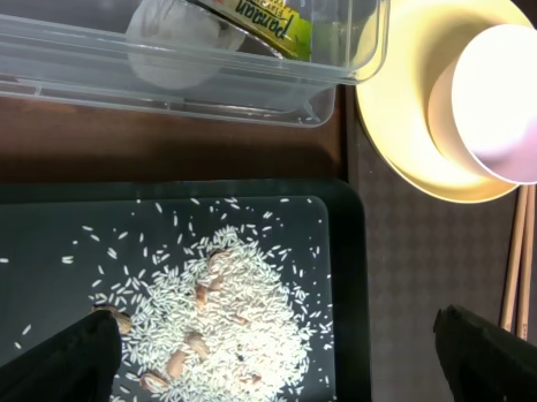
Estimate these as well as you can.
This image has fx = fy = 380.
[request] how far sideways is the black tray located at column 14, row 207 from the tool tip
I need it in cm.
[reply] Left: 16.6 centimeters.
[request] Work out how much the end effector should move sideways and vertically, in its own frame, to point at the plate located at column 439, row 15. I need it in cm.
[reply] Right: 13.9 centimeters, then up: 7.1 centimeters.
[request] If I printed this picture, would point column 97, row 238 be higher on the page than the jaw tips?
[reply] Yes.
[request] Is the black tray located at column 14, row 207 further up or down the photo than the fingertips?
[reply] Up.
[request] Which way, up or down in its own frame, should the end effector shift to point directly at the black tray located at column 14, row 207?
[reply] Down.
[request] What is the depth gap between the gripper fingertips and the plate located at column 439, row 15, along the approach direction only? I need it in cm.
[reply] 27.8 centimeters.
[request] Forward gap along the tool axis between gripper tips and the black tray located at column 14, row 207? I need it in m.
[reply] 0.138 meters.
